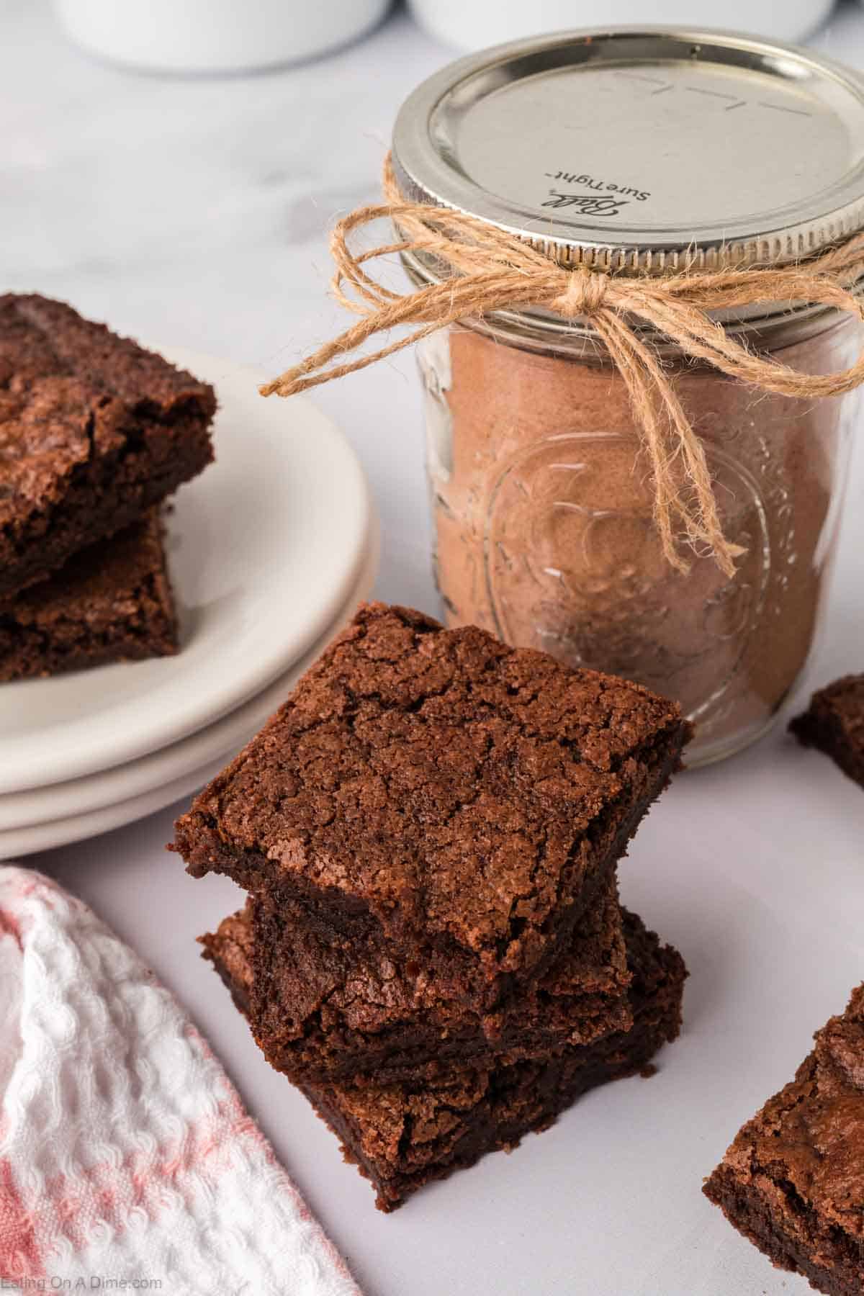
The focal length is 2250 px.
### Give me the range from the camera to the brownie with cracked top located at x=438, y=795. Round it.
39 centimeters

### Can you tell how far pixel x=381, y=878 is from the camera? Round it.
38 centimeters

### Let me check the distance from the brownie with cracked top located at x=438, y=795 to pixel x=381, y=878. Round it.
2 centimeters

